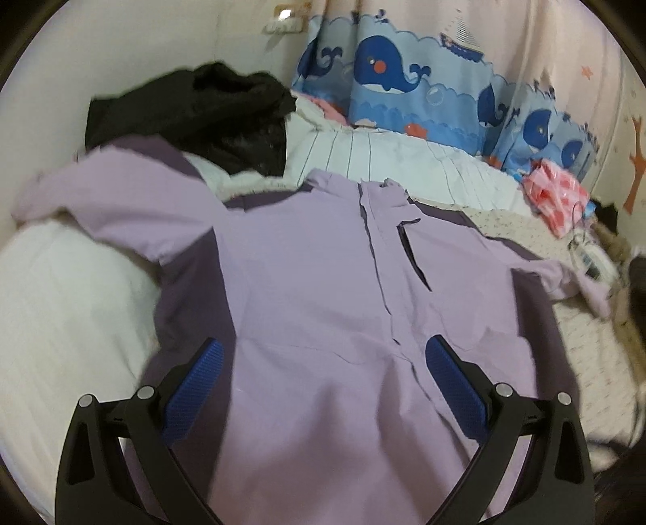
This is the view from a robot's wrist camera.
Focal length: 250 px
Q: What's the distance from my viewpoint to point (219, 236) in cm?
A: 24.5
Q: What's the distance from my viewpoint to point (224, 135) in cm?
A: 45.8
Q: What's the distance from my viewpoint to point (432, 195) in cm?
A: 58.4
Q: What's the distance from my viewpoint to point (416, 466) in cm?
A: 15.2
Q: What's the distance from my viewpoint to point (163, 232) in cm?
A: 21.1
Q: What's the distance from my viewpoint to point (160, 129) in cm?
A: 35.0
